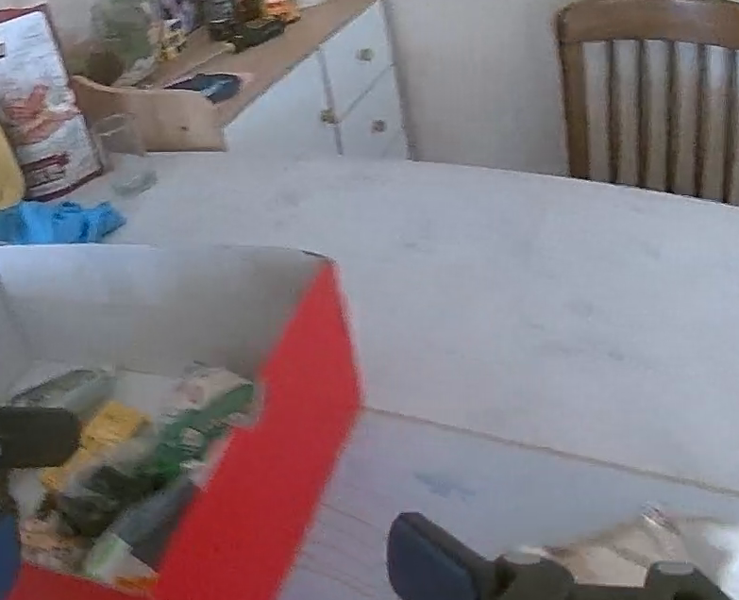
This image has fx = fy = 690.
Question: What distance is the point at (197,390) from the camera at? (in m) A rough figure will do. Leave out the unit.
Answer: 0.40

Question: What is the true 3D distance from the point at (145,557) to the point at (540,253)? (in m) A rough figure will do. Leave out the unit.
Answer: 0.38

Question: The point at (145,557) is how far from the camera? (in m) A rough figure will do. Leave out the unit.
Answer: 0.30

Question: For the point at (268,371) and the point at (228,205), which is farther from the camera?
Answer: point at (228,205)

Question: For this image, determine the depth of the point at (566,365). (in m) A rough figure will do. Leave out the unit.
Answer: 0.45

